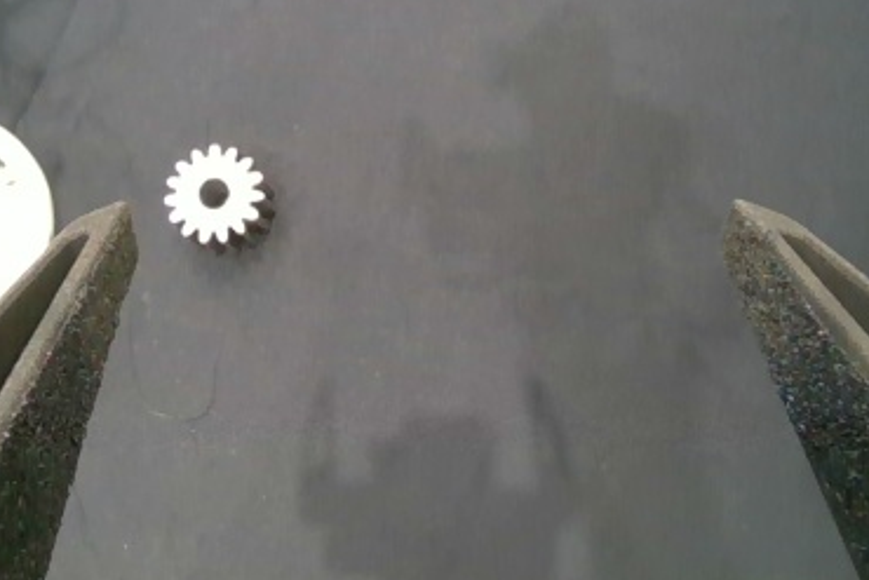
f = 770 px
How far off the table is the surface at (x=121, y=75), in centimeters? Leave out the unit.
0.0
